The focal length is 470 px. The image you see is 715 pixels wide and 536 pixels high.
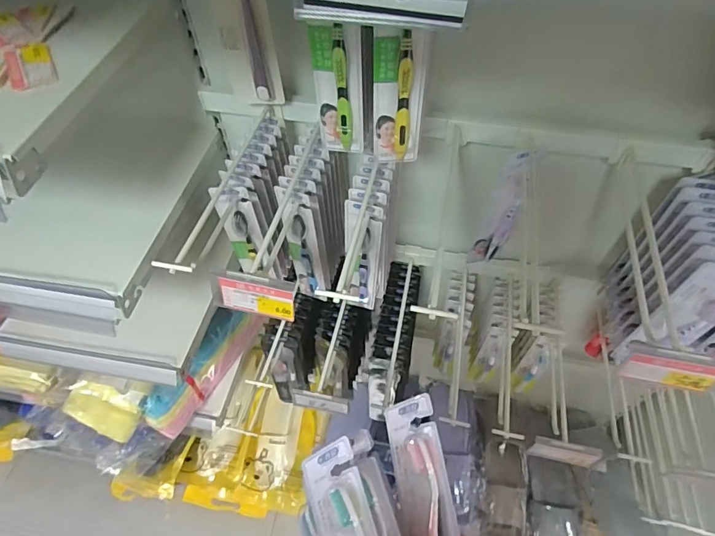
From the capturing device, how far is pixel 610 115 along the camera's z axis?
0.602 metres

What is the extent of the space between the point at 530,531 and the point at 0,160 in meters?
1.239

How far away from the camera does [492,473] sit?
1.154 metres

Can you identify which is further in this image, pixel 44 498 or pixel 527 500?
pixel 44 498

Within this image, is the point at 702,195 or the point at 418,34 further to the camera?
the point at 702,195

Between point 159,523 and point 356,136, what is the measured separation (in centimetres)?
127.1

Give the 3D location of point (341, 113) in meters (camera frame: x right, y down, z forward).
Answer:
(-0.015, -0.146, 0.440)

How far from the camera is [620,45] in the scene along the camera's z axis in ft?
1.835

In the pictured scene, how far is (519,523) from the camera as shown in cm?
111.4

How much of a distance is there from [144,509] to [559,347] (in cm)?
119.9

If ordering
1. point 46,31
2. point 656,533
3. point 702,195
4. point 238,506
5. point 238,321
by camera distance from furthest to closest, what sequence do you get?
point 238,506
point 656,533
point 238,321
point 702,195
point 46,31

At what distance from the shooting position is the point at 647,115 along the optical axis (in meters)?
0.575

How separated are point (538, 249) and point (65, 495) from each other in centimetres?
140.9

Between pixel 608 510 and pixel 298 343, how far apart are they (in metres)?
0.882

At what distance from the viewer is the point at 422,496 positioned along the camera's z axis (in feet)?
1.382

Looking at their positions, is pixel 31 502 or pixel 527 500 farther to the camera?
pixel 31 502

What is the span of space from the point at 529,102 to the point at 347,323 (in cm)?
41.7

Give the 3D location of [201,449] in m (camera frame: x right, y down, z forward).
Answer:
(-0.394, 0.458, 1.174)

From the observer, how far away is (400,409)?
1.574ft

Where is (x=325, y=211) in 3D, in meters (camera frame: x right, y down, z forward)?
(-0.041, -0.073, 0.597)

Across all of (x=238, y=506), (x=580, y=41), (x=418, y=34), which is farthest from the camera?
(x=238, y=506)

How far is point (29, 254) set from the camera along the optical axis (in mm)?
681

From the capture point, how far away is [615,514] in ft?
3.537
